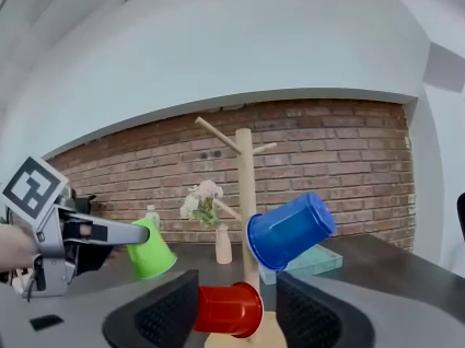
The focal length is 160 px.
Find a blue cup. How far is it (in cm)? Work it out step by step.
Location: (280, 233)
Edges: (275, 209), (304, 250)
Apparent span = sqrt((304 - 275)**2 + (250 - 209)**2) = 50 px
Actual span ~ 5.1 cm
Depth = focal length * actual span / apparent span = 160 * 5.1 / 50 = 16.3 cm
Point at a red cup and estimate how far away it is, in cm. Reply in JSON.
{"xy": [231, 310], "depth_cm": 15.3}
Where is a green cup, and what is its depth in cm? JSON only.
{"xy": [151, 257], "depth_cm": 20.7}
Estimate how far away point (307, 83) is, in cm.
59.6
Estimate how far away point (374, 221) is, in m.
0.67
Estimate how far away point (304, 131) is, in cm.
73.3
